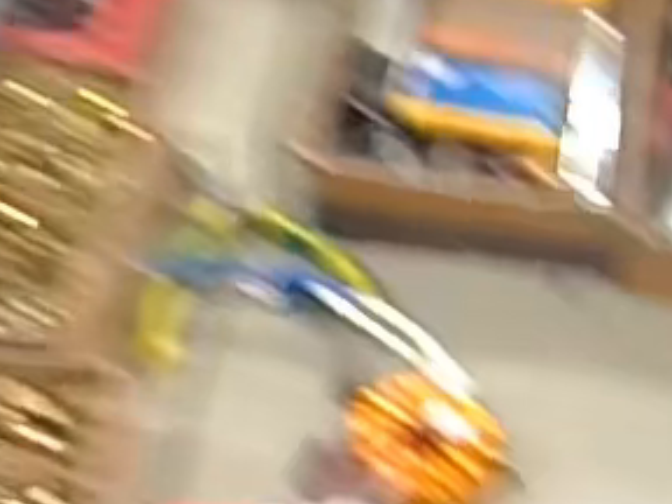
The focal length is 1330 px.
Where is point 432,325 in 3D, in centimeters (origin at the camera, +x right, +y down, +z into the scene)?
(4.7, 3.6, 64.8)

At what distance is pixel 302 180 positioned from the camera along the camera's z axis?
26.99 inches

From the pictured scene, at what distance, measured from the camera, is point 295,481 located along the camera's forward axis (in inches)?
22.46

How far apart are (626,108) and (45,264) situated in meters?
0.311

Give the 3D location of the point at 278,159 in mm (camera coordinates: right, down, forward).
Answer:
(-28, -47, 695)

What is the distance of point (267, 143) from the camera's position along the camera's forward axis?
70.5cm

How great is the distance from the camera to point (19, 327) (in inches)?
23.83

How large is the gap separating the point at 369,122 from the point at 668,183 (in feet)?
0.523

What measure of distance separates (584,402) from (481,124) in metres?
0.162

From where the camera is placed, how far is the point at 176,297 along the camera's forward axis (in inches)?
25.47

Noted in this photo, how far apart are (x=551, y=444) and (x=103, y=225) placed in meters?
0.229

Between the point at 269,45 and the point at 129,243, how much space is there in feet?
0.515

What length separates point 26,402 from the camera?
0.578 m

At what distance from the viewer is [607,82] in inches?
28.47

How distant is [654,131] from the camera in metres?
0.667

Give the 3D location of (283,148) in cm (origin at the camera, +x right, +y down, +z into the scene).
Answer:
(-2.5, -5.3, 68.8)

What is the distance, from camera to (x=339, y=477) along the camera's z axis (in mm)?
566
